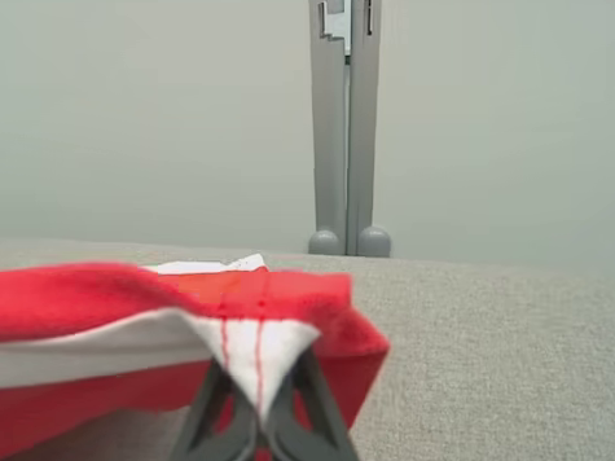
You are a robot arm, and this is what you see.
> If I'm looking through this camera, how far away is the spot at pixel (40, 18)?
0.737 m.
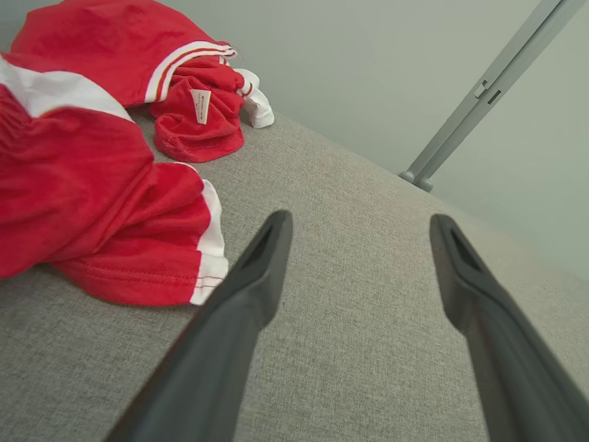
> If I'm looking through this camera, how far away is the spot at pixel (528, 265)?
0.461 m.
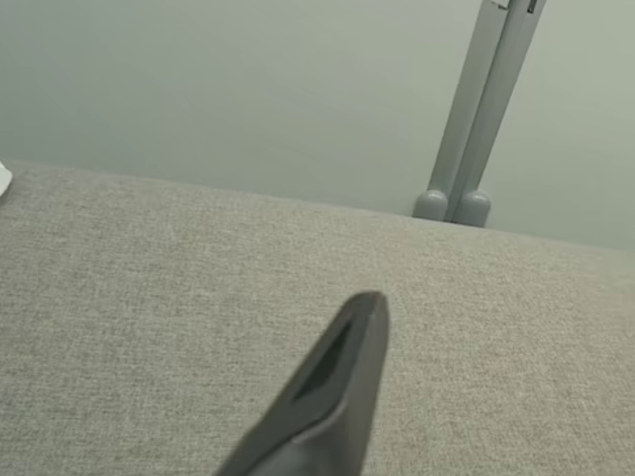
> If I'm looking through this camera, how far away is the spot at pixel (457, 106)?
0.812 m.
